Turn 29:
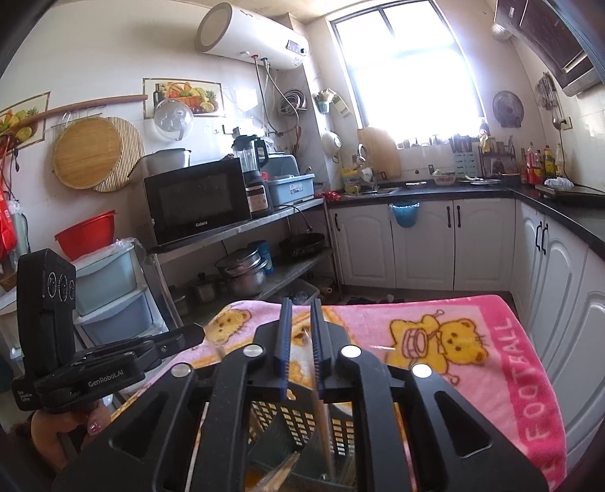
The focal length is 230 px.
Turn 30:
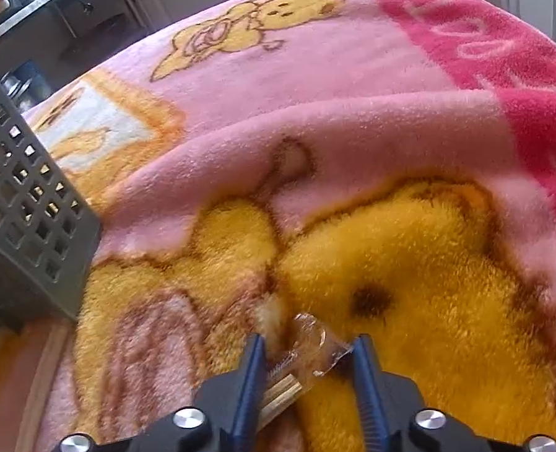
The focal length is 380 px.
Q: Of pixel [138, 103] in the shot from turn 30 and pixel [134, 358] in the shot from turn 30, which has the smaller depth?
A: Pixel [134, 358] in the shot from turn 30 is closest.
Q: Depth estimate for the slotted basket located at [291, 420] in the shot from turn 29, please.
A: Close to 21.3 centimetres.
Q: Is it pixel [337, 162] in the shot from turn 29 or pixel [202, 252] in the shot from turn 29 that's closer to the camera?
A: Pixel [202, 252] in the shot from turn 29 is the nearer one.
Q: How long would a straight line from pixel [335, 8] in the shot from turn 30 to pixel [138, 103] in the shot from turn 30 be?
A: approx 19.8 centimetres
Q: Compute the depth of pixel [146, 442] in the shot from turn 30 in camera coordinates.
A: 6.8 centimetres from the camera.
